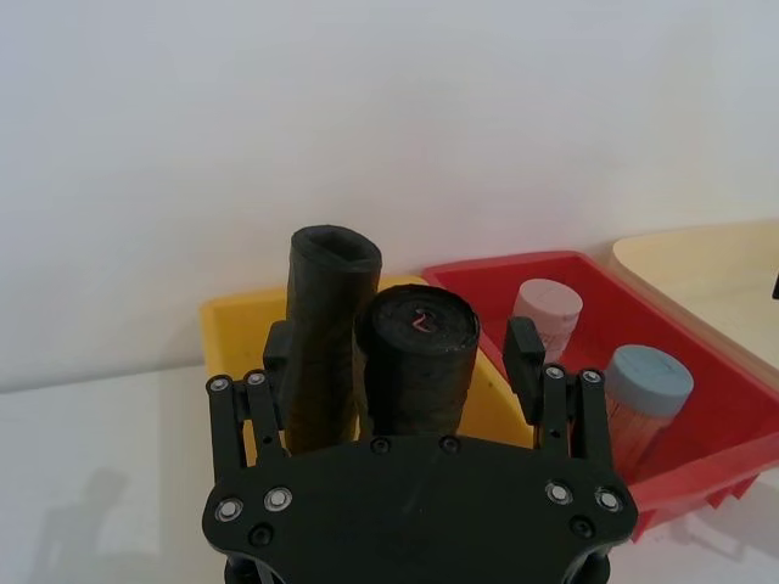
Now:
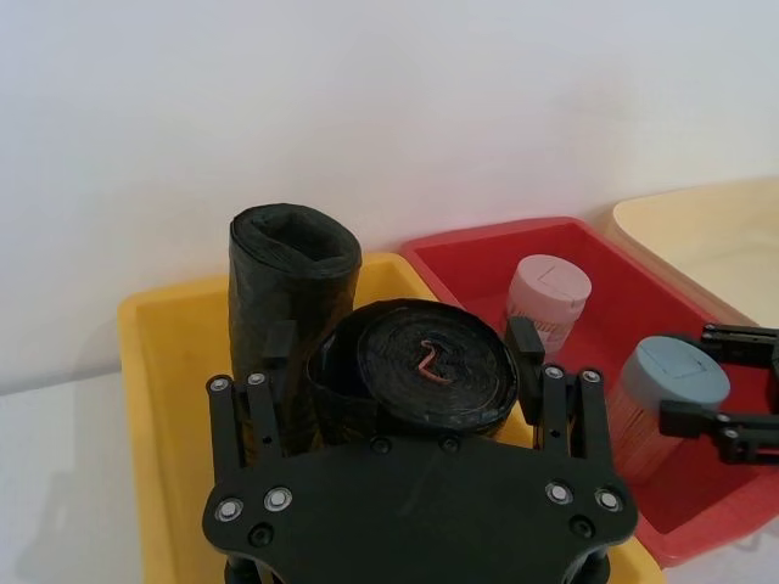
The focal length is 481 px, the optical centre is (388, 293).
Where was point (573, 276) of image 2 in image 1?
[567, 296]
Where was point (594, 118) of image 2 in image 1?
[589, 167]
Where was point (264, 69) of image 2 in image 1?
[319, 132]
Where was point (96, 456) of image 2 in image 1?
[177, 425]
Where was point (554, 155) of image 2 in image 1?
[555, 197]
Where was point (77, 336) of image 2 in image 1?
[165, 333]
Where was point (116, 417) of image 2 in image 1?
[191, 398]
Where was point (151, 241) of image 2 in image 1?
[227, 259]
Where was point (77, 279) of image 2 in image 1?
[170, 287]
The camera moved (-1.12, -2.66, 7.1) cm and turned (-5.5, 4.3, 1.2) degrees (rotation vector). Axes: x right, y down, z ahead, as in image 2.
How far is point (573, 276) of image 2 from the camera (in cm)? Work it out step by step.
In image 1: (567, 296)
Lens distortion: small
Corrected for the turn = (567, 296) rotated by (5.5, -4.3, -1.2) degrees = (527, 247)
Parallax in x = 527 - 573 = -46 px
Pixels from centre = 527 - 388 = 139 px
Depth = (focal length * move right - pixels from centre * move ahead) / parallax = (481 * (-1.12) - 139 * 7.1) / (-46) = (-538.72 - 986.9) / (-46) = -1525.62 / (-46) = 33.2 cm
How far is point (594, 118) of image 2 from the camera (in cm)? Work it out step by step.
In image 1: (589, 167)
Lens distortion: small
Corrected for the turn = (589, 167) rotated by (5.5, -4.3, -1.2) degrees = (550, 117)
Parallax in x = 550 - 594 = -44 px
Pixels from centre = 550 - 388 = 162 px
Depth = (focal length * move right - pixels from centre * move ahead) / parallax = (481 * (-1.12) - 162 * 7.1) / (-44) = (-538.72 - 1150.2) / (-44) = -1688.92 / (-44) = 38.4 cm
